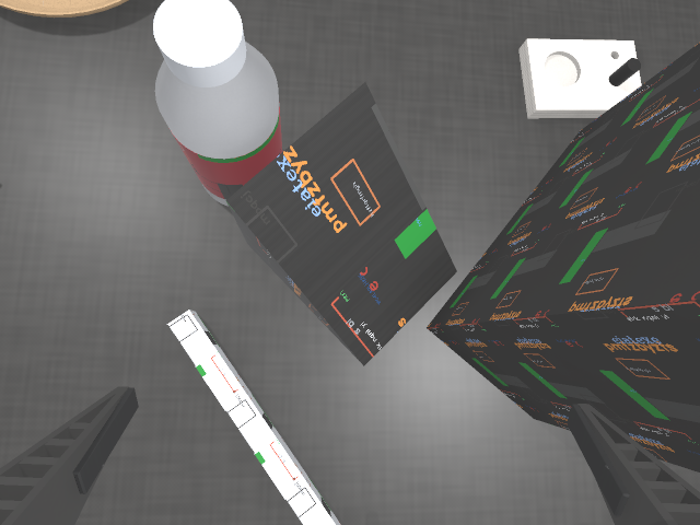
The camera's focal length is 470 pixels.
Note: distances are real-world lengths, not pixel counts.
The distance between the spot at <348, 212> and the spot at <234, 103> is 0.078 m.
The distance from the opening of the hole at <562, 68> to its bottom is 0.004 m.
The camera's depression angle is 78°.
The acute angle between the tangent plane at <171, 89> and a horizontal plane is 64°.
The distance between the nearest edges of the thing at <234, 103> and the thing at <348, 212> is 0.012 m.
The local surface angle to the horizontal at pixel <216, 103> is 64°.
